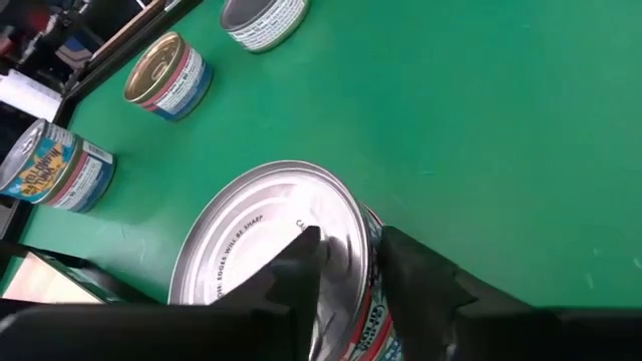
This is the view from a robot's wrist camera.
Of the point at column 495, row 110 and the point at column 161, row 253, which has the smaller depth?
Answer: the point at column 495, row 110
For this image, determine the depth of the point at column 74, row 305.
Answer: ~36 mm
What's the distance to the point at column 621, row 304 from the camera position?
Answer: ~109 mm
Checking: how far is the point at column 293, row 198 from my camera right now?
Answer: ~122 mm
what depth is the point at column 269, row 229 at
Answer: ~124 mm
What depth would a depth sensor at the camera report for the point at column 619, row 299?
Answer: ~110 mm
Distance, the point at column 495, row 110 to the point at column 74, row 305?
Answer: ~177 mm
